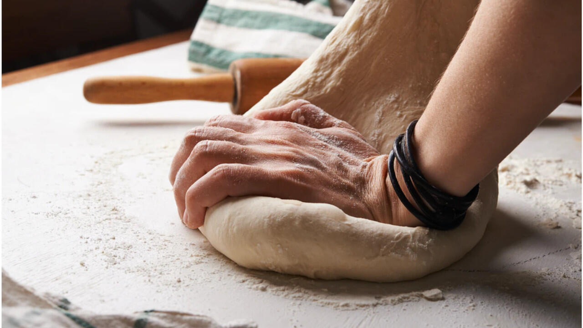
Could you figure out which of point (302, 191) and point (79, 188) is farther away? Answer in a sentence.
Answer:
I'd go with point (79, 188).
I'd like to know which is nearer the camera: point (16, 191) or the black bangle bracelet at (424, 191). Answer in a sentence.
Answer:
The black bangle bracelet at (424, 191) is closest.
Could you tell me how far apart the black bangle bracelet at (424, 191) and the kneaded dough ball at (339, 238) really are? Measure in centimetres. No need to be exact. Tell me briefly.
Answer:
About 7 centimeters.
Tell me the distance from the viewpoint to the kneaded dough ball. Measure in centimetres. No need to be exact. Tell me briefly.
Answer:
Around 52 centimeters.
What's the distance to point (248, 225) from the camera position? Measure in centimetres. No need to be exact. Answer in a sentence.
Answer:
I'd say 53 centimeters.
